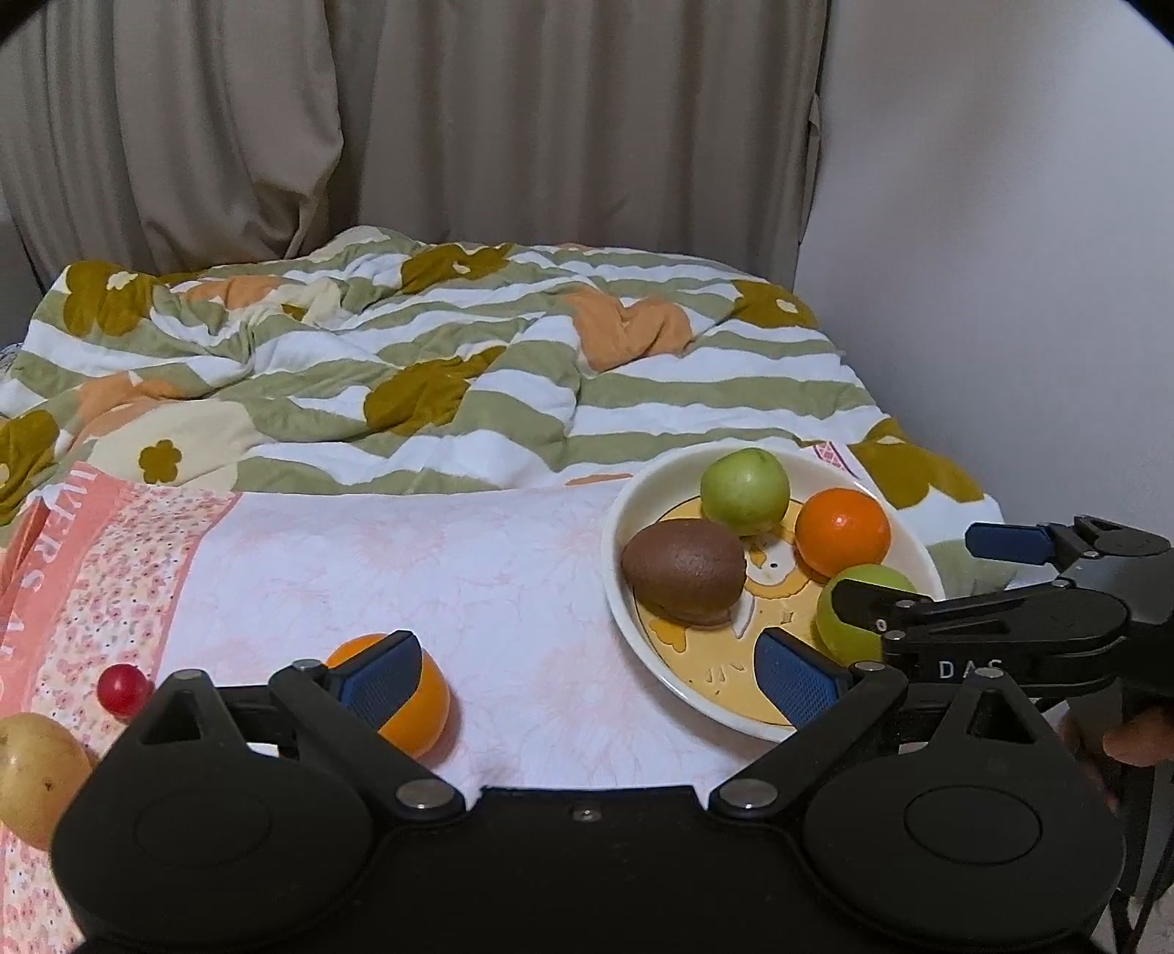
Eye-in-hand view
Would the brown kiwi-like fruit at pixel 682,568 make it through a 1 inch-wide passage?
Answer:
nope
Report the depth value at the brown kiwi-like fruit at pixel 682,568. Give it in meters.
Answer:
I'd say 0.265 meters.
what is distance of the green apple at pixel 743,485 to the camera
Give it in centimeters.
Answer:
30.0 centimeters.
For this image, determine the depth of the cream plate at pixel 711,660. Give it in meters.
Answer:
Around 0.266 meters.
